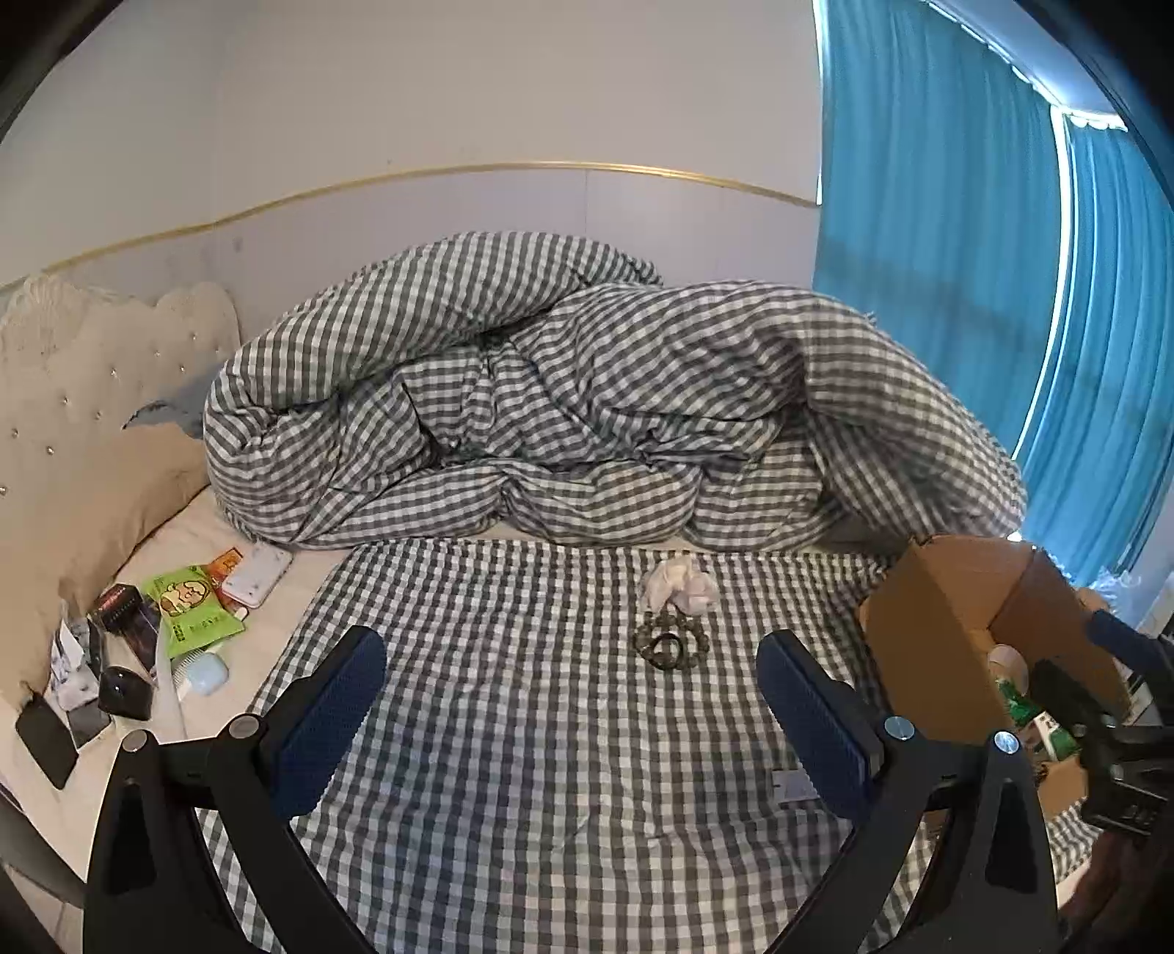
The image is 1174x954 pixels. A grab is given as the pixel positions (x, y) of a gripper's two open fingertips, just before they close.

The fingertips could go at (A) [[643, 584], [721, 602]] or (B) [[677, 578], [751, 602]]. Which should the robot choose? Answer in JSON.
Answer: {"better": "A", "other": "finger_hits_object"}

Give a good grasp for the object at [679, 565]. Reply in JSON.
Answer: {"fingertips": [[643, 582], [721, 603]]}

